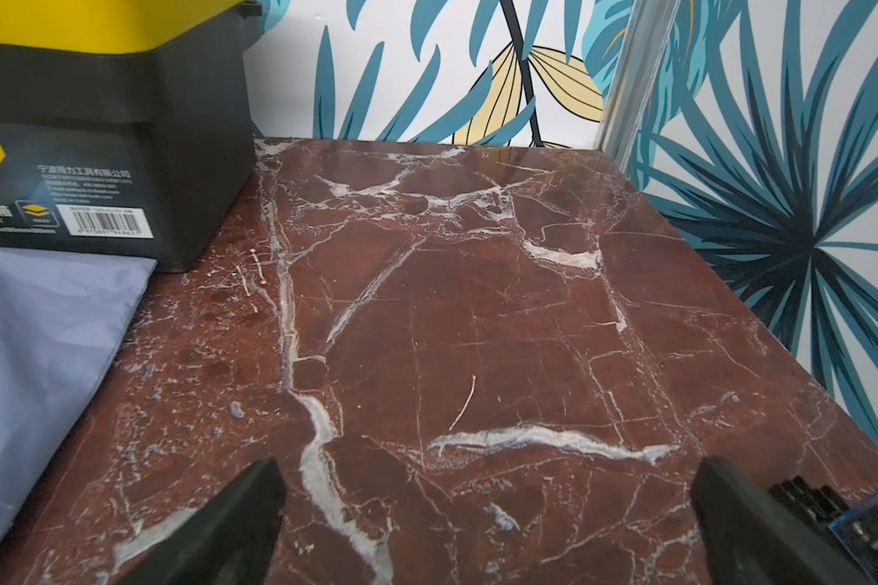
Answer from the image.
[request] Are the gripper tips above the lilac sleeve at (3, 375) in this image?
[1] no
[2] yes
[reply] 1
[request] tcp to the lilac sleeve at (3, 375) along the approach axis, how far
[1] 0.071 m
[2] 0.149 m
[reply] 1
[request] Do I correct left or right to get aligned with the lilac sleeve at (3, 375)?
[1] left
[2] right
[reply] 1
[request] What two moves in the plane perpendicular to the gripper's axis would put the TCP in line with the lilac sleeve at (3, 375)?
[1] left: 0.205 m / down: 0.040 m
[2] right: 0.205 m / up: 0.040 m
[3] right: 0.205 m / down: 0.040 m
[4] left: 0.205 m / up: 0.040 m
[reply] 1
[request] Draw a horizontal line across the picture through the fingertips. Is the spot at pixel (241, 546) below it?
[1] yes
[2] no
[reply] 1
